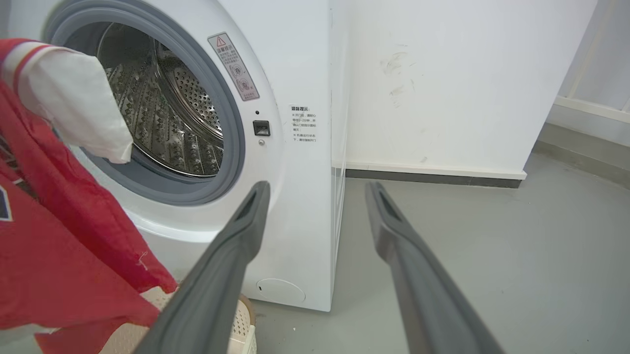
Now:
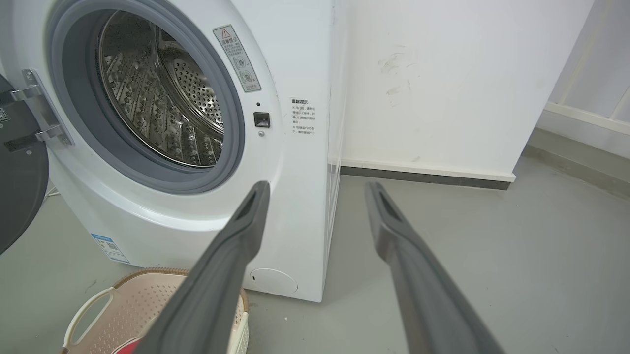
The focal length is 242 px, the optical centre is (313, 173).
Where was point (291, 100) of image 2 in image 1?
[291, 107]
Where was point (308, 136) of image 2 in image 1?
[309, 143]
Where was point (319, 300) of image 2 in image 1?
[327, 309]
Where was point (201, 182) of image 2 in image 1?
[202, 192]
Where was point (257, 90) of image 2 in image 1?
[255, 98]
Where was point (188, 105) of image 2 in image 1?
[190, 114]
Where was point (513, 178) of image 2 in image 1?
[524, 175]
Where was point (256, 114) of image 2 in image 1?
[255, 122]
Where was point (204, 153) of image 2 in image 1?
[207, 162]
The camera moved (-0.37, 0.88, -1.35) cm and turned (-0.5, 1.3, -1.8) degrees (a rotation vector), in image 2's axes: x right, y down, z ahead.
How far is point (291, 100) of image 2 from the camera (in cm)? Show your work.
Same point in image 1: (291, 107)
Lens distortion: small
Corrected for the turn = (291, 107) rotated by (0.5, -1.3, 1.8) degrees = (288, 104)
Disparity in y = 104 - 100 = 4 px, too small to triangulate
Depth by eye ≈ 30.4 cm
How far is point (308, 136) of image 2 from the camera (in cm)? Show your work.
Same point in image 1: (309, 143)
Lens distortion: small
Corrected for the turn = (309, 143) rotated by (0.5, -1.3, 1.8) degrees = (304, 141)
Disparity in y = 141 - 136 = 5 px, too small to triangulate
Depth by eye ≈ 32.8 cm
